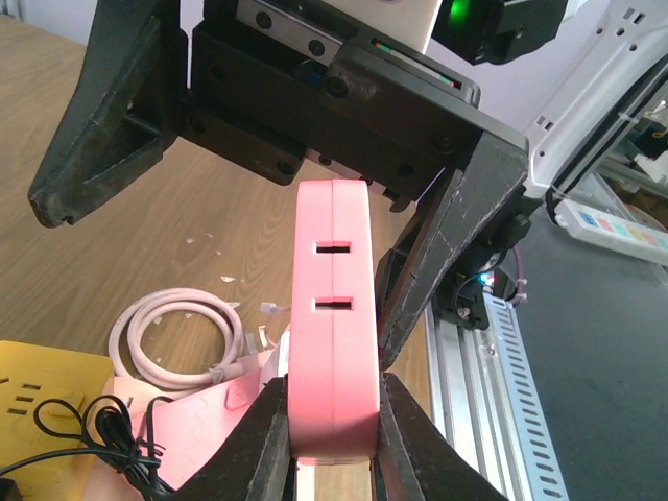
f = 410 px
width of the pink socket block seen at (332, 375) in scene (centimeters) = 1.6
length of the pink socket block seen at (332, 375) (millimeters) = 59
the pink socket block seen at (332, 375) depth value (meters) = 0.073
